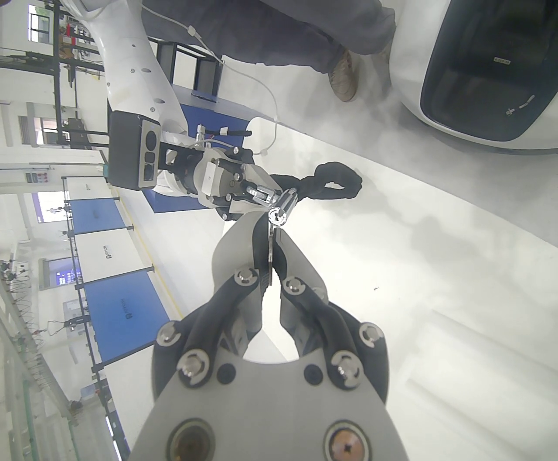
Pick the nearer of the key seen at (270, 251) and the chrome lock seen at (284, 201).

The key.

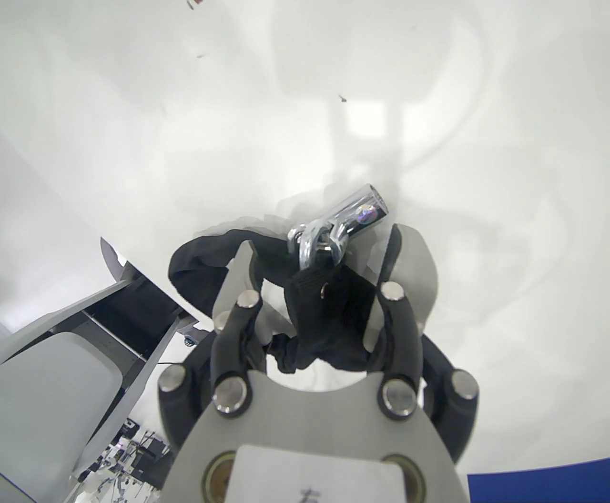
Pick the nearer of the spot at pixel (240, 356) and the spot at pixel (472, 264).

The spot at pixel (240, 356).

